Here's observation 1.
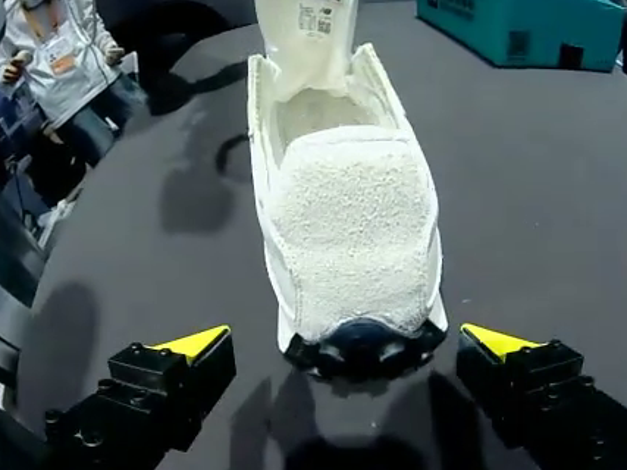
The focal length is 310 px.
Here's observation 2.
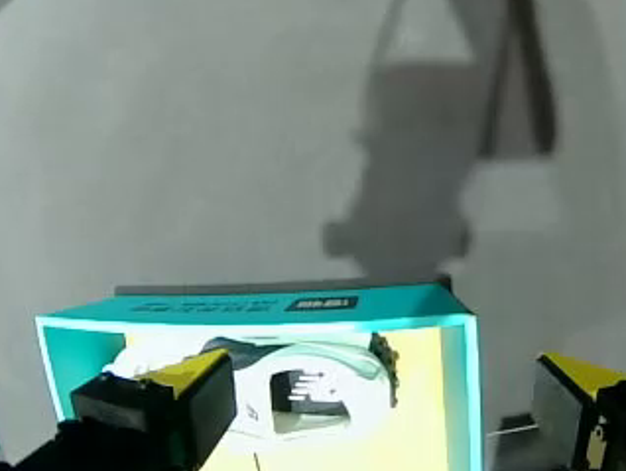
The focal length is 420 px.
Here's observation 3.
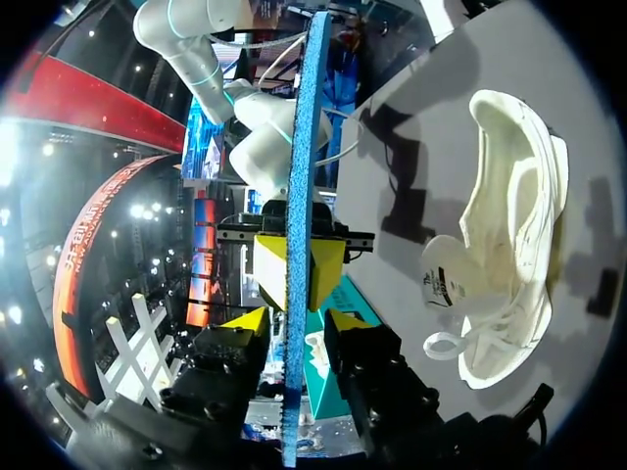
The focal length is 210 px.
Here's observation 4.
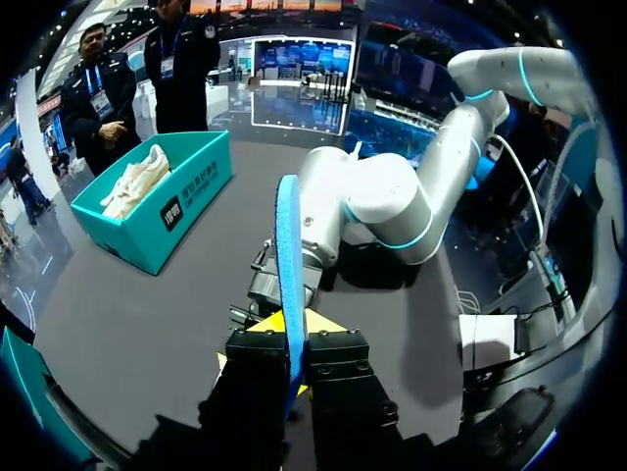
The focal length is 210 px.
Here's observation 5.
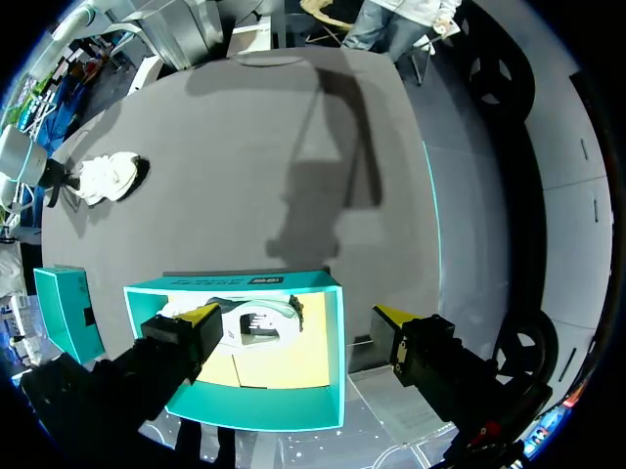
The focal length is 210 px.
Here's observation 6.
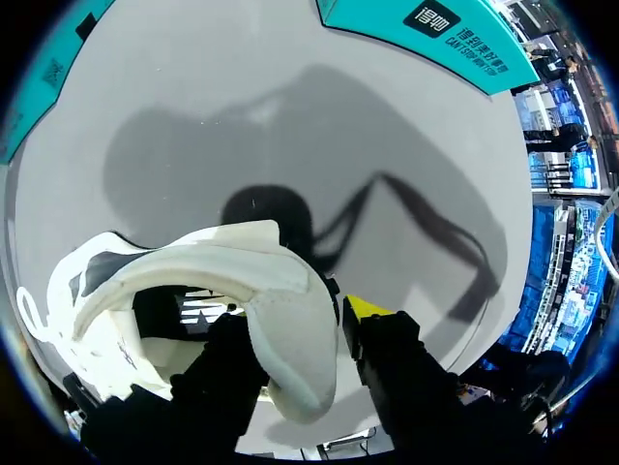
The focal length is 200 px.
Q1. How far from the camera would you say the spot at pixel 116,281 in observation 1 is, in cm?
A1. Approximately 23.0 cm.

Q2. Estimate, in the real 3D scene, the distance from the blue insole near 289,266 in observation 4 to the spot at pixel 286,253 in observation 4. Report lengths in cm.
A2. Approximately 0.5 cm.

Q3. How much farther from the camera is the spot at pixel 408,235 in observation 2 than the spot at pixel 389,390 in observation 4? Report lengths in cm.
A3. 16.3 cm.

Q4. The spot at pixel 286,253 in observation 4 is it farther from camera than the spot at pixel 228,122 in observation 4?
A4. No.

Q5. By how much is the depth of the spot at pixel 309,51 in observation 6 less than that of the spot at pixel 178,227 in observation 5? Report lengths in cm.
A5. 24.5 cm.

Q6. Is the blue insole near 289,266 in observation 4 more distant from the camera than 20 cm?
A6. No.

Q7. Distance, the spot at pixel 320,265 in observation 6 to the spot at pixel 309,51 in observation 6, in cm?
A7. Approximately 20.6 cm.

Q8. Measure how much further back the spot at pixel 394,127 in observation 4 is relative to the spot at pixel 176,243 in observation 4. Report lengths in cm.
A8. Approximately 139.9 cm.

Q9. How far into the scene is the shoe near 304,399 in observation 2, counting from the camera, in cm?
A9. Approximately 36.5 cm.

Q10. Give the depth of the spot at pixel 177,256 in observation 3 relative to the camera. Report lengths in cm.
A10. Approximately 517.4 cm.

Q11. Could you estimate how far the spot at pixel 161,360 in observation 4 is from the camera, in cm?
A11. Approximately 22.3 cm.

